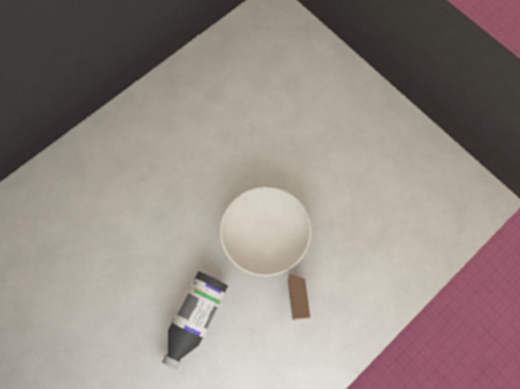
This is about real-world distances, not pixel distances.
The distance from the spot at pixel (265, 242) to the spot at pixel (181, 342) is 23.5 centimetres.
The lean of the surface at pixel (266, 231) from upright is 90 deg.
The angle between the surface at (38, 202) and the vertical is 90 deg.
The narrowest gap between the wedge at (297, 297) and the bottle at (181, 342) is 10.8 centimetres.
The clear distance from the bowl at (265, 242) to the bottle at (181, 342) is 3.6 centimetres.
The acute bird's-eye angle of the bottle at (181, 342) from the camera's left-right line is 64 deg.
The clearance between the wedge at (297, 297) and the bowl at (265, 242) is 1.1 centimetres.
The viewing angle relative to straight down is 17 deg.
